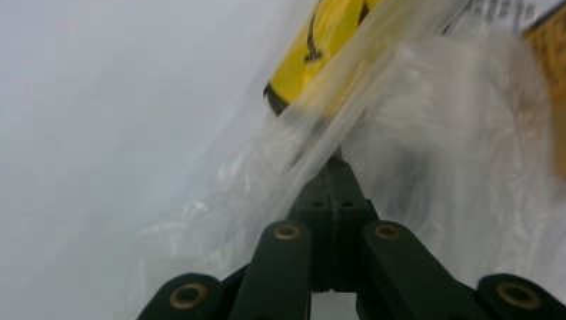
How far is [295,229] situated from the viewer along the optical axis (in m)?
0.075

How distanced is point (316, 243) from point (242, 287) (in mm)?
30

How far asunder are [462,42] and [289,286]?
6.28 inches

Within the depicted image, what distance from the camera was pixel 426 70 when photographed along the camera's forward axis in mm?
155

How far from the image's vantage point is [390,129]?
151 mm

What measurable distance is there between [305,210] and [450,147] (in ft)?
0.338

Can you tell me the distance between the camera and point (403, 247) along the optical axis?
0.066 metres

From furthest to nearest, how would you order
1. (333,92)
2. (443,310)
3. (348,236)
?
(333,92) → (348,236) → (443,310)

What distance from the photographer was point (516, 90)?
0.518ft

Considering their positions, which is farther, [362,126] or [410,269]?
[362,126]

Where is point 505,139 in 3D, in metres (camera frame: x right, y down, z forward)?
(0.115, -0.011, 0.156)

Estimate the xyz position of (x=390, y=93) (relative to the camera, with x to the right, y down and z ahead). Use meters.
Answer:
(0.054, -0.033, 0.154)

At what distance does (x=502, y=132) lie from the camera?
0.513ft

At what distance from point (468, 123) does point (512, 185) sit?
4.0 centimetres

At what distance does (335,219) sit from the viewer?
81 mm

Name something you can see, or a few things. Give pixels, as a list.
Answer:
- yellow label (323, 35)

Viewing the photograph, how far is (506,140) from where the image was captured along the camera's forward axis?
0.513 feet

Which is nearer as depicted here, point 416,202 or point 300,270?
point 300,270
